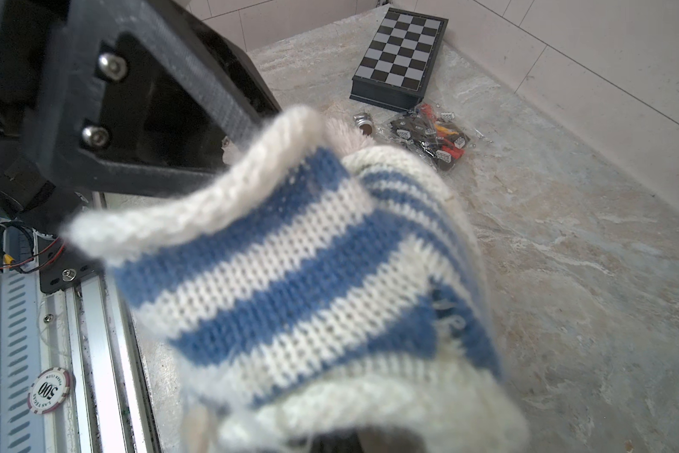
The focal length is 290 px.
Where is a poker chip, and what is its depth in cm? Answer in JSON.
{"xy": [47, 391], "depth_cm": 30.5}
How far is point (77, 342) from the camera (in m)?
0.34
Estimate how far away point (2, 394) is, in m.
0.31
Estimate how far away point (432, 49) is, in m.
0.54
